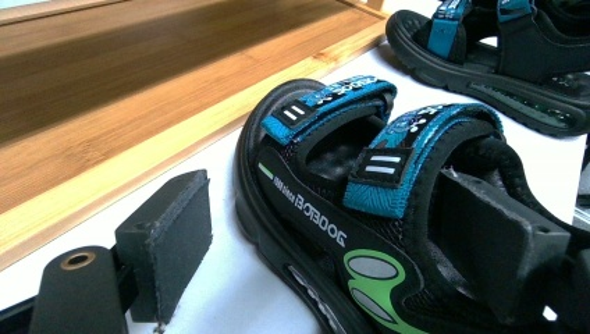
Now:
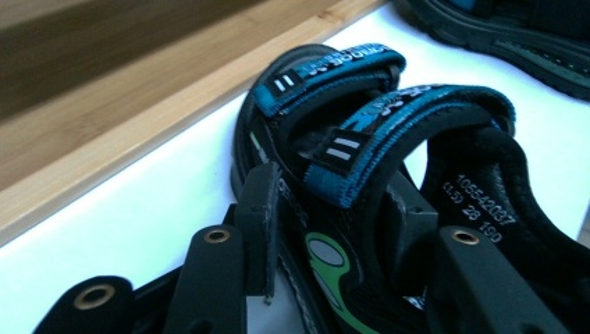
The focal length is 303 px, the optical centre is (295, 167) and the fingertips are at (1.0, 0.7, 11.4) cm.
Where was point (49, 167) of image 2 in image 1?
[51, 192]
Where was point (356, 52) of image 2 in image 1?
[354, 82]
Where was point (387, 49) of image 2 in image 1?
[380, 79]
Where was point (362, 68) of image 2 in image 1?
[363, 97]
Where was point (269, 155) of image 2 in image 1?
[287, 182]
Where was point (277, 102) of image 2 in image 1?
[291, 130]
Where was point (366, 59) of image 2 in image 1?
[365, 88]
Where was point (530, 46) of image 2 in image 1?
[501, 89]
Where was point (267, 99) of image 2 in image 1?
[279, 128]
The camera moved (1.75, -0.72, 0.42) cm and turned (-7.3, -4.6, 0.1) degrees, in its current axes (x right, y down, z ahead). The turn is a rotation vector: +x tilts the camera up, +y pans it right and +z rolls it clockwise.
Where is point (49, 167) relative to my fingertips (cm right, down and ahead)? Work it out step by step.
In image 1: (51, 192)
Lens distortion: small
Corrected for the turn = (51, 192) rotated by (7.3, 4.6, -0.1) degrees = (89, 153)
Disparity in x = 89 - 49 = 40 px
Pixels from centre = 89 - 295 = -206 px
Depth = (focal length * move right - pixels from centre * move ahead) / disparity = (303 * 1.75 - (-206) * 0.42) / 40 = (530.25 - (-86.52)) / 40 = 616.77 / 40 = 15.4 cm
Right of the camera = (x - centre x) * depth / focal length = (49 - 295) * 15.4 / 303 = -12.5 cm
Down from the camera = (y - centre y) * depth / focal length = (167 - 167) * 15.4 / 303 = 0.0 cm
From the fingertips = (right, down, depth) - fingertips = (-12.5, 0.0, 15.4) - (1.0, 0.7, 11.4) = (-13.5, -0.7, 4.0) cm
Would the fingertips close on that exact spot? no
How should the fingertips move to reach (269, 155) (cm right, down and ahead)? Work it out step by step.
In image 1: (287, 182)
Lens distortion: small
Corrected for the turn = (287, 182) rotated by (7.3, 4.6, -0.1) degrees = (311, 143)
Disparity in x = 311 - 269 = 42 px
Pixels from centre = 311 - 295 = 16 px
Depth = (focal length * move right - pixels from centre * move ahead) / disparity = (303 * 1.75 - 16 * 0.42) / 42 = (530.25 - 6.72) / 42 = 523.53 / 42 = 12.5 cm
Right of the camera = (x - centre x) * depth / focal length = (269 - 295) * 12.5 / 303 = -1.1 cm
Down from the camera = (y - centre y) * depth / focal length = (155 - 167) * 12.5 / 303 = -0.5 cm
From the fingertips = (right, down, depth) - fingertips = (-1.1, -0.5, 12.5) - (1.0, 0.7, 11.4) = (-2.1, -1.2, 1.1) cm
Would the fingertips close on that exact spot? maybe
